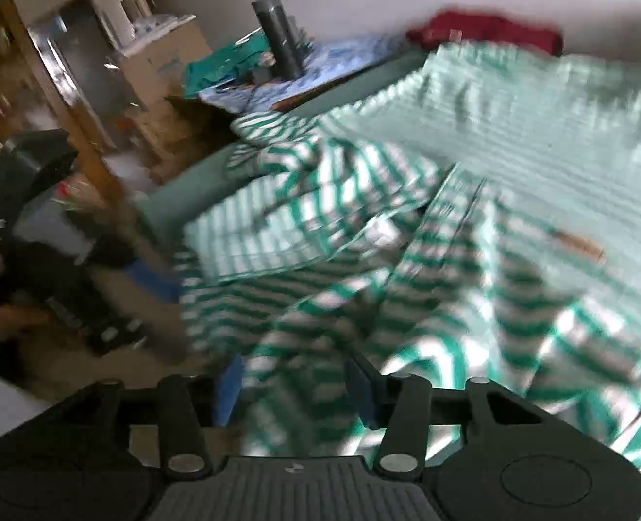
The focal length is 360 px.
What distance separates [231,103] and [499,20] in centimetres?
59.4

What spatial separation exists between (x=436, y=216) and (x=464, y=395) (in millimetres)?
191

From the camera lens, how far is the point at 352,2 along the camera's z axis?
86.7 centimetres

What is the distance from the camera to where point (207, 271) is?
0.979ft

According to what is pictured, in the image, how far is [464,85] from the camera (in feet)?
1.396

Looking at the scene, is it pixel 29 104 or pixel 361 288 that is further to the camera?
pixel 29 104

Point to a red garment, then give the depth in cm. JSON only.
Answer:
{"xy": [484, 27], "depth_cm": 51.9}

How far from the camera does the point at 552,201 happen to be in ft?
0.787

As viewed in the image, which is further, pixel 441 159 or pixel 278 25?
pixel 278 25

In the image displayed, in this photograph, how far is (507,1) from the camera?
0.557 m

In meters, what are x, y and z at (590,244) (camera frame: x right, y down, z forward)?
(0.189, -0.013, 0.200)

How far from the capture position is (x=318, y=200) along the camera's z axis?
303 mm

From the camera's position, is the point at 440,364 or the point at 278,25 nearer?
the point at 440,364

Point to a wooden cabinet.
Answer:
[52,52]

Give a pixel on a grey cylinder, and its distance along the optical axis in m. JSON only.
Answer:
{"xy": [278, 36], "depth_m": 0.659}

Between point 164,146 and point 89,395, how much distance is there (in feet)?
4.861

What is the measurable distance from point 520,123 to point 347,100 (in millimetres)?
252

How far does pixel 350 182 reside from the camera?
304 millimetres

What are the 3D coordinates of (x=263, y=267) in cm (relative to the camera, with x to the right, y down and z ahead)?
(-4.5, 0.6, 28.0)

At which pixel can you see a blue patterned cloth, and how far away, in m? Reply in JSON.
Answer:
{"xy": [320, 61], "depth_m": 0.739}

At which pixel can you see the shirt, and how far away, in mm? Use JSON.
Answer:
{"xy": [464, 245], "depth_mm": 232}

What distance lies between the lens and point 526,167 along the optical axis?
0.276 meters

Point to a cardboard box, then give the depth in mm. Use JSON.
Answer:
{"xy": [160, 66], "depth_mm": 1141}
